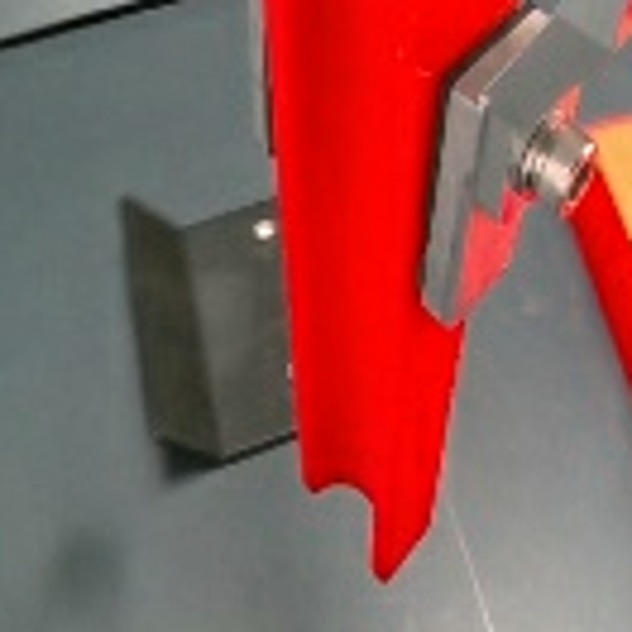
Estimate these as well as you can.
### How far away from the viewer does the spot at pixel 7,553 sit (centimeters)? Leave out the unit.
35.8

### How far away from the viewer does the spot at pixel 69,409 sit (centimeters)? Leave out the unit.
39.3

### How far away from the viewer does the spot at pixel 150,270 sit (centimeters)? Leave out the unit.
39.5

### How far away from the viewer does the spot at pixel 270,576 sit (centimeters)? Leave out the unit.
34.5

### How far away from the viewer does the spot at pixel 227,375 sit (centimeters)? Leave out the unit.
38.9

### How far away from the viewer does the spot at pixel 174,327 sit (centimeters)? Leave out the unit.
38.8

